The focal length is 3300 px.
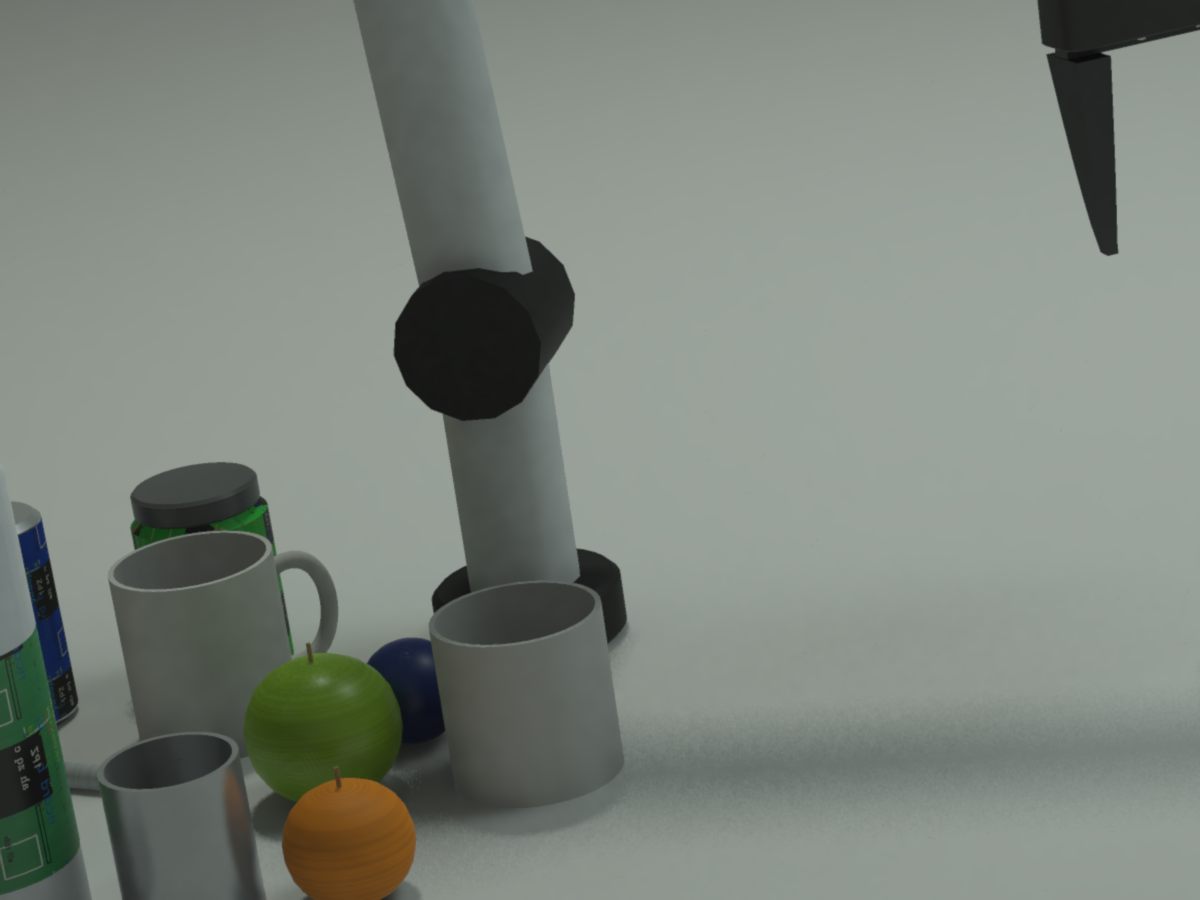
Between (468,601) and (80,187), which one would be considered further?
(80,187)

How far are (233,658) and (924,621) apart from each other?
38.4 centimetres

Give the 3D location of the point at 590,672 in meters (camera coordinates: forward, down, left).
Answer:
(1.669, 0.113, 0.005)

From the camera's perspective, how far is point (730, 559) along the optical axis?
1.973 metres

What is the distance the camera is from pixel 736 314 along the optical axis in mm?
2465

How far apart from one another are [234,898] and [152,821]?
0.189ft

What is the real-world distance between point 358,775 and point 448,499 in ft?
1.600

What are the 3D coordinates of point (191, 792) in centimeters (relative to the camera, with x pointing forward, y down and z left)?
(154.1, 16.0, 19.1)

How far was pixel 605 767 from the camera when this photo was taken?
1.686m

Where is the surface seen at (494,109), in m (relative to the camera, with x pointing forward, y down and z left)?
(1.796, -0.185, 0.057)

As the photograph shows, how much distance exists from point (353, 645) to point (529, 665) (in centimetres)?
29.5

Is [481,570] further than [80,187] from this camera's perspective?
No

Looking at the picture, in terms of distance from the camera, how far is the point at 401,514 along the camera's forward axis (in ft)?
7.003

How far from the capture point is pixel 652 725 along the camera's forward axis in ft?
5.746

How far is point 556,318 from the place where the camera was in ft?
5.992

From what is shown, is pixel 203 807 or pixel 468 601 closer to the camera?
pixel 203 807

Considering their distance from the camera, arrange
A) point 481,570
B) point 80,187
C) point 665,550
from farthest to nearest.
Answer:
1. point 80,187
2. point 665,550
3. point 481,570

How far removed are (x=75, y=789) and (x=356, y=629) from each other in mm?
233

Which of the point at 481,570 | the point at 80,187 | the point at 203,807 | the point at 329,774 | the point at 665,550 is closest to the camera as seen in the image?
the point at 203,807

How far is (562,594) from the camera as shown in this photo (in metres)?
1.721

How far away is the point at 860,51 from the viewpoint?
10.793 ft

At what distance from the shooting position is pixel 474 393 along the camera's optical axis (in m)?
1.806

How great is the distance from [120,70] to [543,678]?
7.267ft
